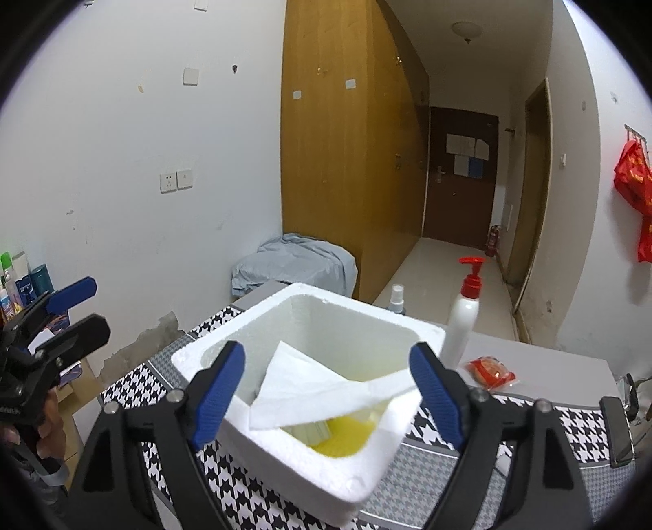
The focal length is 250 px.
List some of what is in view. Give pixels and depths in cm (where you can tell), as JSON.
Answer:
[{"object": "white cloth", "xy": [310, 391]}, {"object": "foam box", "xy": [281, 449], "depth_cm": 11.2}]

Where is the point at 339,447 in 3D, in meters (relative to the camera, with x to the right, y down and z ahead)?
(0.014, 0.186, 0.228)

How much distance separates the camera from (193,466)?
44 millimetres

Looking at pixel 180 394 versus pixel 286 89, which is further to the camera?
pixel 286 89

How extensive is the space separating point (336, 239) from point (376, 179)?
449 millimetres

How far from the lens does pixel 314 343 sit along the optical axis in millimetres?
292

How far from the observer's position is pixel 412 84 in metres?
1.842

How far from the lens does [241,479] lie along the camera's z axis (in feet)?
0.663

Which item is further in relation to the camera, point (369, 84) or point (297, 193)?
point (297, 193)

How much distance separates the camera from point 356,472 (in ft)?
0.327

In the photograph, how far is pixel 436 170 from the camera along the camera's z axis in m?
3.150

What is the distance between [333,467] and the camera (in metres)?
0.103

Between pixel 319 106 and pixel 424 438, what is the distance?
1551 millimetres

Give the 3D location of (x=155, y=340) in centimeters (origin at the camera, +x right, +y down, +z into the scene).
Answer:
(-81.3, 29.9, 95.6)

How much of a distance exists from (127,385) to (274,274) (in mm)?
965

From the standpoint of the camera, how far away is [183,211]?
39.48 inches

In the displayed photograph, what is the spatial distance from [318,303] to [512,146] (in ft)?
11.526
